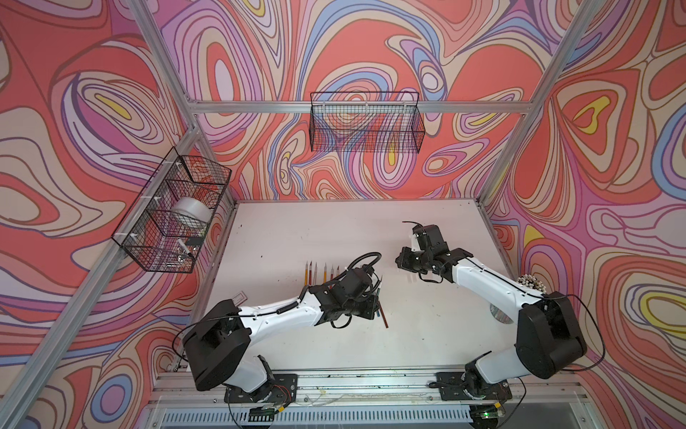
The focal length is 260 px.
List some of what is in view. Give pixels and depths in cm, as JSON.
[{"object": "white tape roll", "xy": [188, 210], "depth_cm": 75.4}]
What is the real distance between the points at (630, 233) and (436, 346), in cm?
56.5
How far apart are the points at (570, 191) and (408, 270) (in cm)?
52.8
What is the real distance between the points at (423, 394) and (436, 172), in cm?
85.1
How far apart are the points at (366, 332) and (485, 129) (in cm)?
87.2
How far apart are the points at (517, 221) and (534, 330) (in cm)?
70.4
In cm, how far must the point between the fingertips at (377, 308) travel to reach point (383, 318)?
9.0
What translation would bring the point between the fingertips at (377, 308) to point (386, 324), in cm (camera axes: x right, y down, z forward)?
3.6, 7.1, 5.3
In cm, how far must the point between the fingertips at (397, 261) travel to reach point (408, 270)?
10.0
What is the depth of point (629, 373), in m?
0.62
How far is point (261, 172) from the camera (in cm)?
114.1
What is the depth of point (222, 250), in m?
1.07
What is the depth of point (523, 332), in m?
0.45
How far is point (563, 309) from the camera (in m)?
0.45
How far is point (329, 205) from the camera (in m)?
1.25
